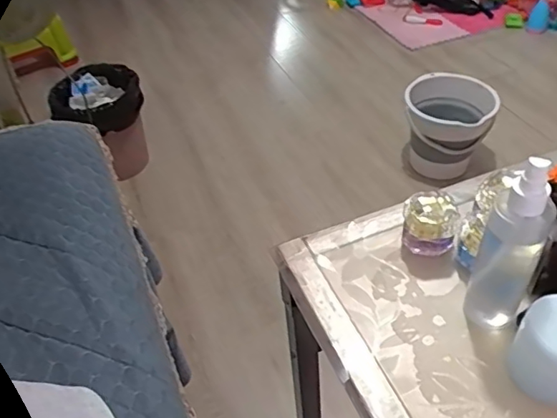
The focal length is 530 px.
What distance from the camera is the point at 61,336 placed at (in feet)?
2.343

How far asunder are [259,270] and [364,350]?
0.911 m

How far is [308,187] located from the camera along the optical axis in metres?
1.657

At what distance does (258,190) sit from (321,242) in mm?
1090

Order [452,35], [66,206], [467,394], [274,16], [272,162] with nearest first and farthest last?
[467,394] → [66,206] → [272,162] → [452,35] → [274,16]

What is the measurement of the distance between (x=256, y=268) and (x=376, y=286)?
0.873 m

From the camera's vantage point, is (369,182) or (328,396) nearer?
(328,396)

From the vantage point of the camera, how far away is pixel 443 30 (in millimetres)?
2238

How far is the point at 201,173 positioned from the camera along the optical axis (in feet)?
5.371

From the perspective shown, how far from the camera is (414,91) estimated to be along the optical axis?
1567 millimetres

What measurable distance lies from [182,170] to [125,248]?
80.0cm

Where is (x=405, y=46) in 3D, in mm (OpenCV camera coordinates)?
(537, -688, 2252)

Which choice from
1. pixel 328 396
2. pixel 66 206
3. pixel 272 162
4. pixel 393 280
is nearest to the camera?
pixel 393 280

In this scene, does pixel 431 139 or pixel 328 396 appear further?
pixel 431 139

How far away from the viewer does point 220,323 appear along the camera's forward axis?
4.078ft

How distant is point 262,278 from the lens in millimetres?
1357

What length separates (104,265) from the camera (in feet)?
2.640

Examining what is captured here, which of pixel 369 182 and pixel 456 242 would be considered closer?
pixel 456 242

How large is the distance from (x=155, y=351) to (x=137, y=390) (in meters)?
0.062

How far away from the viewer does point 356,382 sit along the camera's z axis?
0.453 metres

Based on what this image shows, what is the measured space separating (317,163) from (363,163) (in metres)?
0.143

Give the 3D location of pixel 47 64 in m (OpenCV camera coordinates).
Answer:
(-0.709, -0.443, 1.638)

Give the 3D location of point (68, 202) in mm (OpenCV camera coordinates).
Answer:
(-339, -10, 861)
